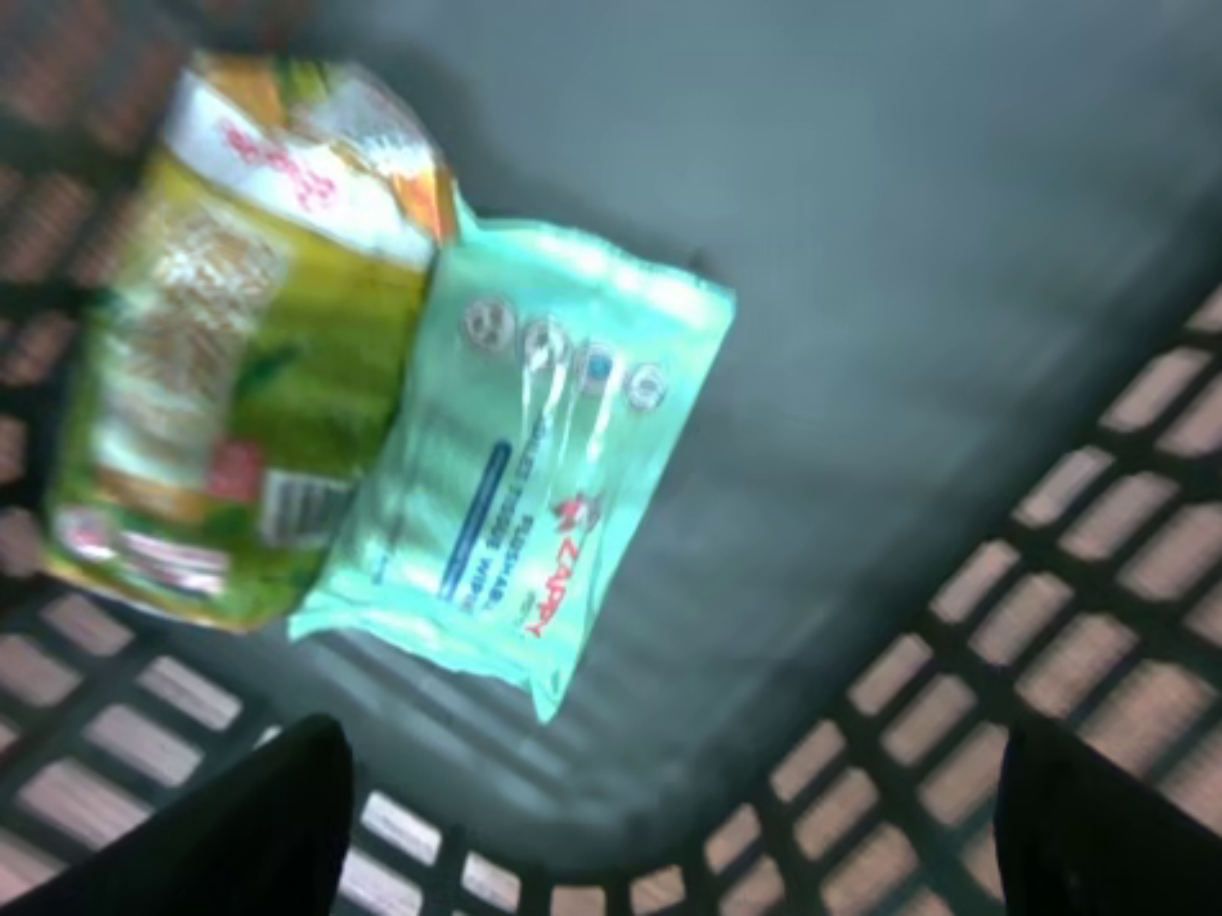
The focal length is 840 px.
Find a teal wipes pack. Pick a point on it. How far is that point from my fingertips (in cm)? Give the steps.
Where the fingertips would meet: at (654, 761), depth: about 9.5 cm
Teal wipes pack: at (520, 441), depth: about 22.2 cm
Forward = object depth - fingertip depth = 22.2 - 9.5 = 12.7 cm
Right of the fingertips: about -3.7 cm
Down from the fingertips: about -4.0 cm
Total distance = sqrt(forward^2 + right^2 + down^2) = sqrt(12.7^2 + (-3.7)^2 + (-4.0)^2) = 13.8 cm
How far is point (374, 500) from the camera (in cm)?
22.6
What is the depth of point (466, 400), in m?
0.219
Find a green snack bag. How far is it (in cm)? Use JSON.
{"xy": [222, 335], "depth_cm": 19.9}
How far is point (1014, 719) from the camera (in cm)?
20.0
